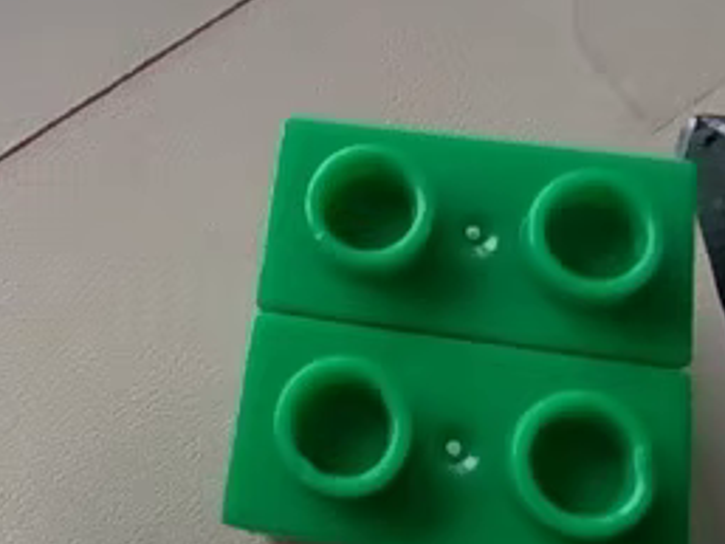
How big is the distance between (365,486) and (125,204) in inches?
2.20

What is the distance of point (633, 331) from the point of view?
9.2 cm

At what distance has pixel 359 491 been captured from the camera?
8.7cm

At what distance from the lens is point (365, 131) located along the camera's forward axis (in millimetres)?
95

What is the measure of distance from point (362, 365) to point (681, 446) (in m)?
0.02

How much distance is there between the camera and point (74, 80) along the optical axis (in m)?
0.13

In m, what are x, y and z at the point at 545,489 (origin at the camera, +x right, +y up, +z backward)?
(0.013, -0.016, -0.089)

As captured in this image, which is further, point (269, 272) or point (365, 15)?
point (365, 15)

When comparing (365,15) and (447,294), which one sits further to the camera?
(365,15)

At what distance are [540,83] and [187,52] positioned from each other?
4.3cm

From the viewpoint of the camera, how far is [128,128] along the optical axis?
0.433ft

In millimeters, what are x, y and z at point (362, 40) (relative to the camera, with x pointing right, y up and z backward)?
(0, 29, -138)

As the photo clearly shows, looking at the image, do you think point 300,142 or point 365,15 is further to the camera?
point 365,15

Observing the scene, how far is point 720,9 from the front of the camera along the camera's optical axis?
0.14 metres

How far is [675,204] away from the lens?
0.09m

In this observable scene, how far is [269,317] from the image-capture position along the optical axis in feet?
0.30

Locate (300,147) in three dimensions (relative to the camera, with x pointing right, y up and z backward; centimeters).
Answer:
(-0.5, 1.1, -9.5)

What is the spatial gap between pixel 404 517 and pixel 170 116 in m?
0.06

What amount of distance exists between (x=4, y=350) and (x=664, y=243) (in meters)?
0.07

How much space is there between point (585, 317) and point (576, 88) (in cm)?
5.2

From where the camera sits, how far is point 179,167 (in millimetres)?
131
